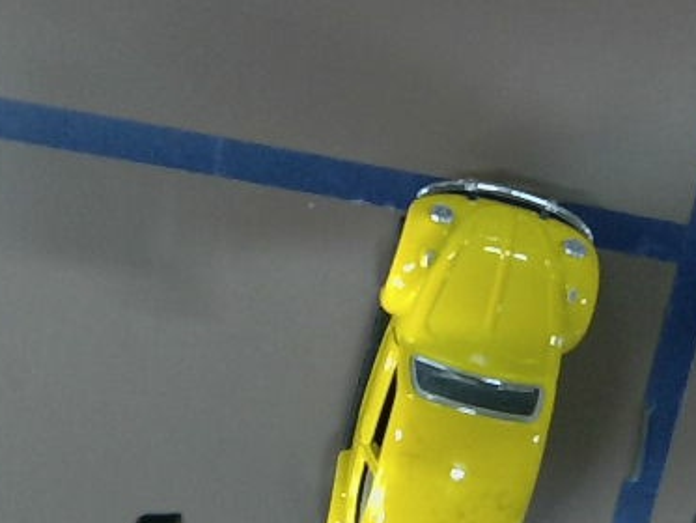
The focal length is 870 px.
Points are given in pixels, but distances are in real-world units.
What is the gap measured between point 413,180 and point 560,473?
8.7cm

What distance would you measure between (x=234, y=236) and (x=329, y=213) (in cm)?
2.4

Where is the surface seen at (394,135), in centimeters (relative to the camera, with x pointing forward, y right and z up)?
(20.8, 1.1, 3.0)

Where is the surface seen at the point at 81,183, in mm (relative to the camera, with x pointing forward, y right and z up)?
(213, -65, 19)

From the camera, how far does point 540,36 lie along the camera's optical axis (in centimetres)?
20.1

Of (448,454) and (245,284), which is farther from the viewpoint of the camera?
(245,284)

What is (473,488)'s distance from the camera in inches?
7.43

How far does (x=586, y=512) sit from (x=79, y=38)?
0.176 metres

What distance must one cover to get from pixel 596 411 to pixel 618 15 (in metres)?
0.099

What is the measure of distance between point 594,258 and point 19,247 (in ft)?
0.458

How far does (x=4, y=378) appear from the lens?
0.226 meters

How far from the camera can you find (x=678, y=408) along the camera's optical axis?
0.222 m

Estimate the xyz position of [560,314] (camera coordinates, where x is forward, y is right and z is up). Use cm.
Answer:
(19.2, 4.7, -1.2)

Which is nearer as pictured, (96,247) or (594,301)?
(594,301)

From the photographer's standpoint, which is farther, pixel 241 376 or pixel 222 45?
pixel 241 376

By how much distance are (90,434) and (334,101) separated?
107mm

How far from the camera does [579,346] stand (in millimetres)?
220

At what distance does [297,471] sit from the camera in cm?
23.0

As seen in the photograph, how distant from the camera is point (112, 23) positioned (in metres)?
0.203

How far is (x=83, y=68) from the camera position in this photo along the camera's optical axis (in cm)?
20.6

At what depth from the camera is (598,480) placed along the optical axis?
228 mm
